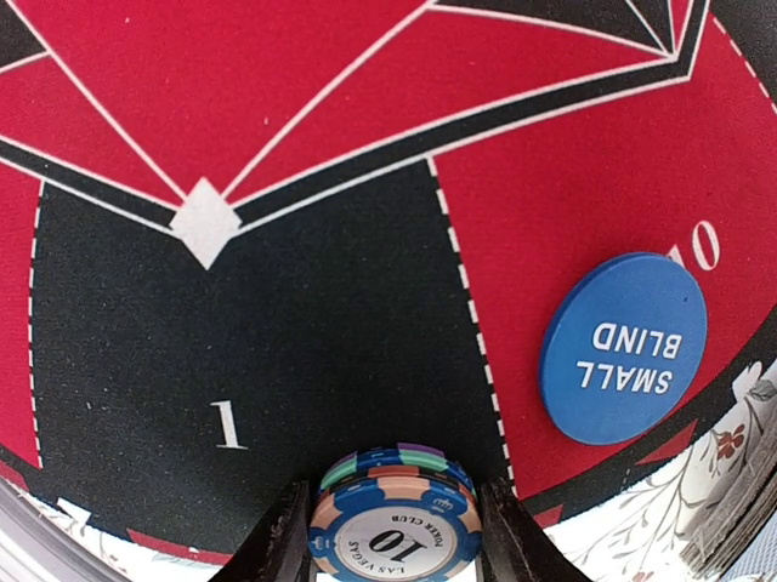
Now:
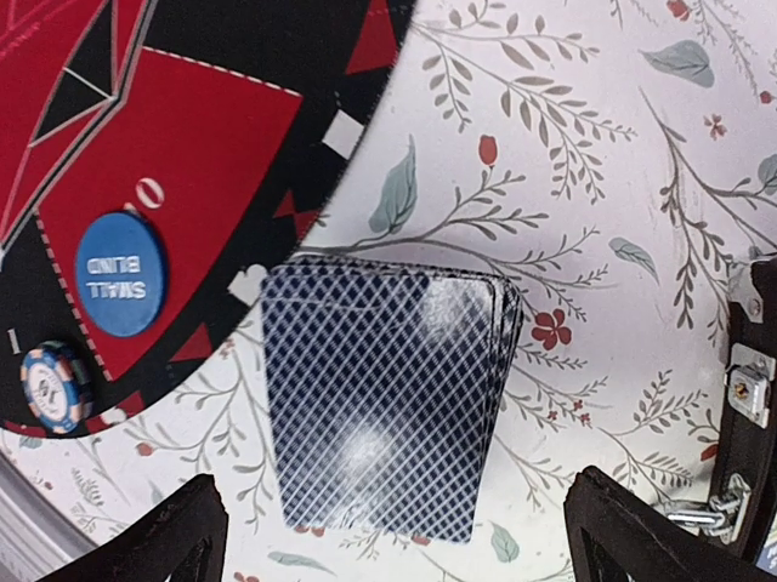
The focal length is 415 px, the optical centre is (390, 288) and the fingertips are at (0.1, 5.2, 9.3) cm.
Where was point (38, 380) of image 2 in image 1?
[376, 530]
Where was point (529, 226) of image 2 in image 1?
out of view
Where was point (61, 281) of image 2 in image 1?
[481, 342]
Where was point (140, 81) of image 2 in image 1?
[711, 68]
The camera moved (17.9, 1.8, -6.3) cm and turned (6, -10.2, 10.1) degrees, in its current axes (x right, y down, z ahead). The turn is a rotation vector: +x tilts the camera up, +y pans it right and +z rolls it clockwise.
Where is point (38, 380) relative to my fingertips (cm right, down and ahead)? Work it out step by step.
In image 1: (376, 530)
Lens distortion: too large to triangulate
Estimated depth ≈ 13.5 cm
Right of the camera ≈ -15.7 cm
Down from the camera ≈ 4.1 cm
From the fingertips = (right, down, depth) − fingertips = (-15.7, 4.1, 13.5) − (0.1, 5.2, 9.3) = (-15.8, -1.1, 4.2) cm
Between the fingers? no
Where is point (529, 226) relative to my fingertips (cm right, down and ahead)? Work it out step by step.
In image 1: out of view, so can't triangulate
Estimated depth ≈ 12.6 cm
Right of the camera ≈ 4.4 cm
Down from the camera ≈ -2.0 cm
From the fingertips = (right, down, depth) − fingertips = (4.4, -2.0, 12.6) − (0.1, 5.2, 9.3) = (4.3, -7.2, 3.3) cm
Between the fingers? no
